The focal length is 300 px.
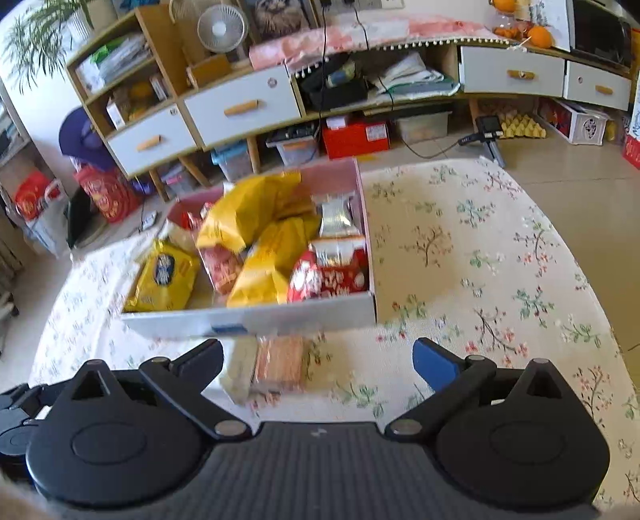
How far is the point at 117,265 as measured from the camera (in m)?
0.401

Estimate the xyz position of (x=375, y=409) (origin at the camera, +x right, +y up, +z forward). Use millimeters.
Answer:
(42, -99, 195)

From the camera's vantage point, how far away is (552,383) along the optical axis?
6.3cm

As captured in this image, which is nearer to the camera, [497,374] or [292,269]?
[497,374]

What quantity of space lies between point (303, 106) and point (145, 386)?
3.223ft

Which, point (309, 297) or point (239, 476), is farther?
point (309, 297)

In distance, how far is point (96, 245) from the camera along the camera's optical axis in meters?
1.160

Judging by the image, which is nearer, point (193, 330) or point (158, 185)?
point (193, 330)

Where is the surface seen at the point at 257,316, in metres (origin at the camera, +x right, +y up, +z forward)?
(-0.047, -0.034, 0.228)

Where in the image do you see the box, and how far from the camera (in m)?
(247,320), 0.234 m

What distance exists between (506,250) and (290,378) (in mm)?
232

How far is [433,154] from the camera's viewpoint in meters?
0.914

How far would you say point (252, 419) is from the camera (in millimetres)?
209

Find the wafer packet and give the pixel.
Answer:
[280,363]

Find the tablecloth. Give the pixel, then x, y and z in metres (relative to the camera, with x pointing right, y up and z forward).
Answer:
[480, 260], at (0.154, 0.011, 0.252)

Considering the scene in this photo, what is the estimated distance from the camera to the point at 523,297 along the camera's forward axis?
8.51 inches

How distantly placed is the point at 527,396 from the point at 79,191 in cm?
168.5

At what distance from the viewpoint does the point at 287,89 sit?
0.815 meters

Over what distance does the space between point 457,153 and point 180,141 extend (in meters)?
0.988

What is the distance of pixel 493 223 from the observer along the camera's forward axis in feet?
0.907
